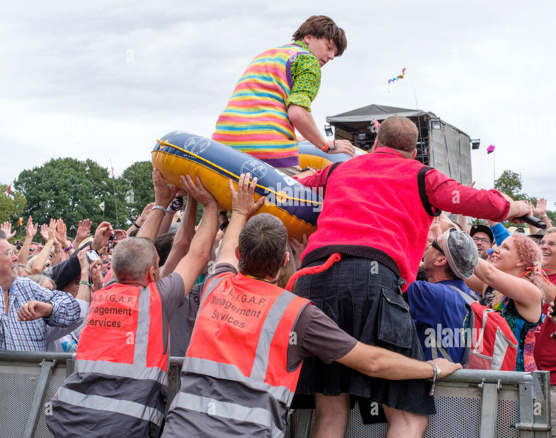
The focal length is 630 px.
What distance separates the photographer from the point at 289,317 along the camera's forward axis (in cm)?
271

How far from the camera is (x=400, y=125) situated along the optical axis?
11.0ft

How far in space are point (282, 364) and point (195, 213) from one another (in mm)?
1701

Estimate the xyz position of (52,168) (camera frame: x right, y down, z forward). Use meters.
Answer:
(-19.42, -4.33, 54.59)

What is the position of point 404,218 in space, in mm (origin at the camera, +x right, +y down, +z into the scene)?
(619, -4, 3064)

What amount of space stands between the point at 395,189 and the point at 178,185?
5.06ft

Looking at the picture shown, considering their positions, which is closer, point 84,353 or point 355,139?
point 84,353

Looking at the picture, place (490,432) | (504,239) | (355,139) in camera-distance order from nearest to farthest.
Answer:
1. (490,432)
2. (504,239)
3. (355,139)

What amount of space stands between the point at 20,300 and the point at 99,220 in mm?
51051

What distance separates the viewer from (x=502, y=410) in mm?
2660

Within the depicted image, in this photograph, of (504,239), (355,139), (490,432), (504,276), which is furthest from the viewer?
(355,139)

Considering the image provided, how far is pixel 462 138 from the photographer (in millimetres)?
17963

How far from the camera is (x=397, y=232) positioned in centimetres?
306

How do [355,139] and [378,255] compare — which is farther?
[355,139]

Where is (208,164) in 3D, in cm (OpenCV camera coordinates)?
(-42, -32, 376)

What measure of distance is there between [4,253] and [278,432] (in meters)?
2.38

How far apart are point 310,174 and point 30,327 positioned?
6.92 ft

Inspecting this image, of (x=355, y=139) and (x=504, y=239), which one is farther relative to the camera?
(x=355, y=139)

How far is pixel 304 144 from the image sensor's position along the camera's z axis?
4.75 m

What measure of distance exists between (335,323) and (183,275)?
2.98 ft

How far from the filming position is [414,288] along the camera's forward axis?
3200 mm

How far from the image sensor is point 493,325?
3280mm

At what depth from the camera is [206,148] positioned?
3776 millimetres
